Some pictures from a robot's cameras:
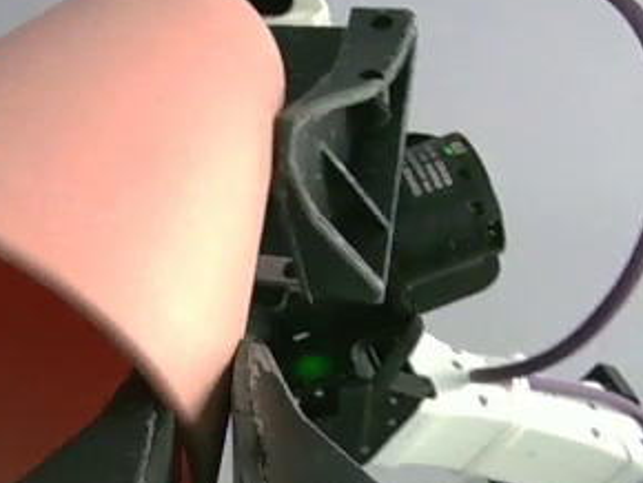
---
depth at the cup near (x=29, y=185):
11 centimetres
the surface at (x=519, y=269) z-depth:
83 centimetres
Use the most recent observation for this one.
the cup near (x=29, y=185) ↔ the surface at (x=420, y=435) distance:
34 centimetres
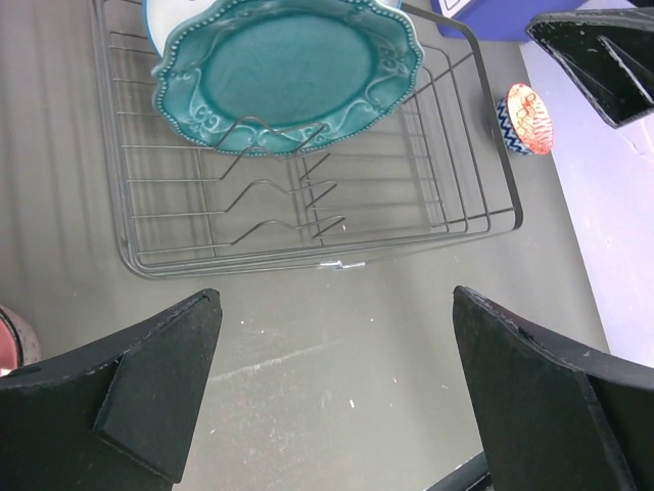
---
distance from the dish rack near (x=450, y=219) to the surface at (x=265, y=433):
36 centimetres
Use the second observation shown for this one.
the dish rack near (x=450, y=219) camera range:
55 centimetres
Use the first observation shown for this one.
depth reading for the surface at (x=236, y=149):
17 centimetres
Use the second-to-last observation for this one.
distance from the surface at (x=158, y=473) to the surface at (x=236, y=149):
9 centimetres
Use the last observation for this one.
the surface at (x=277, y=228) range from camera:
40 centimetres
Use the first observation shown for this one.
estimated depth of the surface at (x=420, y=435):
43 centimetres
